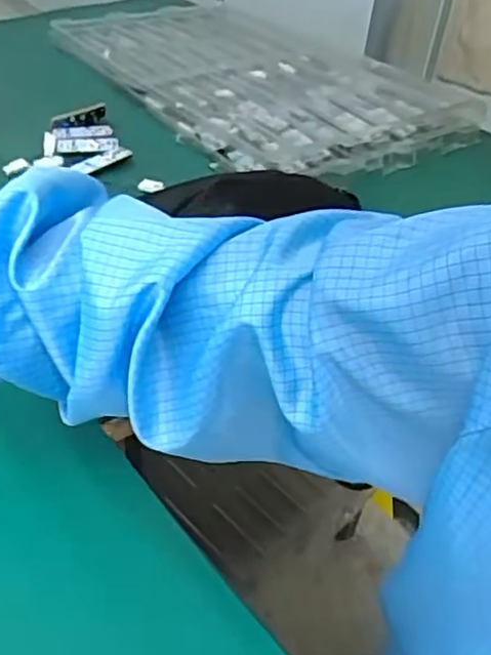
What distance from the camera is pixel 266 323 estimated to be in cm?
29.0

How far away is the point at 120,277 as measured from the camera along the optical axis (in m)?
0.306

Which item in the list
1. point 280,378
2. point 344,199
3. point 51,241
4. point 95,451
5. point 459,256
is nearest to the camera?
point 459,256

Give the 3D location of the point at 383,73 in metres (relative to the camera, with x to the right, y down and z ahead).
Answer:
(0.187, -0.345, 0.890)

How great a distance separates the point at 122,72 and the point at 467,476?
71.0 centimetres

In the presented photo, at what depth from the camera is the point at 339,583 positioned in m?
1.219

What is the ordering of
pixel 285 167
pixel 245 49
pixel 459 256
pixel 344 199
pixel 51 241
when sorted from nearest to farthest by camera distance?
pixel 459 256 < pixel 51 241 < pixel 344 199 < pixel 285 167 < pixel 245 49

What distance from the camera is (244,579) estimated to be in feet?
2.812

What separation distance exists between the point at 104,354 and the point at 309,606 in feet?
3.321

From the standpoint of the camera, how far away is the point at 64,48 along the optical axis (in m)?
0.903

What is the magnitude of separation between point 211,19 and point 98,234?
0.828 meters

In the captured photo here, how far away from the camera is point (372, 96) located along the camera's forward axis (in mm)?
839

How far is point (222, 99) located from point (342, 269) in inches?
22.40

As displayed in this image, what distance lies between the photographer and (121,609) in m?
0.360

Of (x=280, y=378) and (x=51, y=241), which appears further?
(x=51, y=241)

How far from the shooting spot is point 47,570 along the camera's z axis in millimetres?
369

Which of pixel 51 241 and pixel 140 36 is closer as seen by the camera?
pixel 51 241

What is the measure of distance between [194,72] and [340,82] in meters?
0.196

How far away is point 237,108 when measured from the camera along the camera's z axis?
77.5cm

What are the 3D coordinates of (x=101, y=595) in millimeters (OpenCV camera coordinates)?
(-79, 147, 363)

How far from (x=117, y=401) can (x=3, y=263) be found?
94mm

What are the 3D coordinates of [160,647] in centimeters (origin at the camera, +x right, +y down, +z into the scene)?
(-4.5, 16.7, 34.8)
